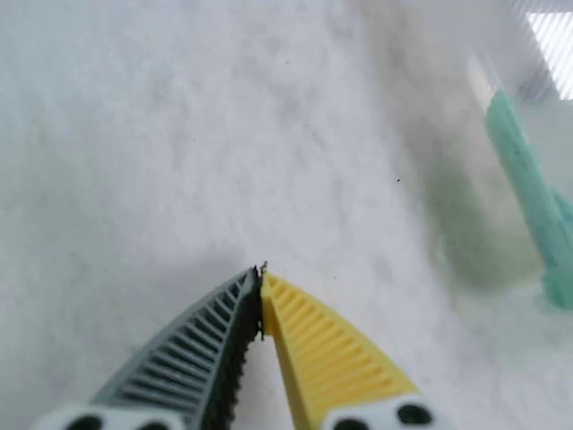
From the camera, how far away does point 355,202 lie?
5.85 inches

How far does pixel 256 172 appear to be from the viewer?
157 mm

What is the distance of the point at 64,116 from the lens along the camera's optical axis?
0.17 m

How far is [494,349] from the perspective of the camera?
0.440ft

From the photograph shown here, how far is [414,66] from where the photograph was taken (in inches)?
5.96

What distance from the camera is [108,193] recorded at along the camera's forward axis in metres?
0.17

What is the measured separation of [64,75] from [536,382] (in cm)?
21.9

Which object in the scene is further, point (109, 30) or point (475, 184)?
point (109, 30)

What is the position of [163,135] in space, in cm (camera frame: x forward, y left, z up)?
(16.6, 5.1, 3.5)

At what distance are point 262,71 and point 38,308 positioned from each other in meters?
0.13

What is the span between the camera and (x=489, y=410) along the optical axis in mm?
131

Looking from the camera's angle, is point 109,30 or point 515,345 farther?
point 109,30

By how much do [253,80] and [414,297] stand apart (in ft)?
0.34

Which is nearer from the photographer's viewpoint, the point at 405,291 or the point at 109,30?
the point at 405,291

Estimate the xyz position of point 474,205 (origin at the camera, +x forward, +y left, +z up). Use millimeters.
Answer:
(141, -65, 5)

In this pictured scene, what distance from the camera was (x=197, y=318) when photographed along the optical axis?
0.10m

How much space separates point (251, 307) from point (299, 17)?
11.6cm

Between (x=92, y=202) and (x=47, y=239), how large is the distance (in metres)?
0.03

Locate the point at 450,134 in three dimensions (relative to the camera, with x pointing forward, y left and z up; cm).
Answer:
(14.4, -5.8, 3.0)

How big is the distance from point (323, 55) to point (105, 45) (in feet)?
0.32

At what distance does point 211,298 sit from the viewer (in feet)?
0.37
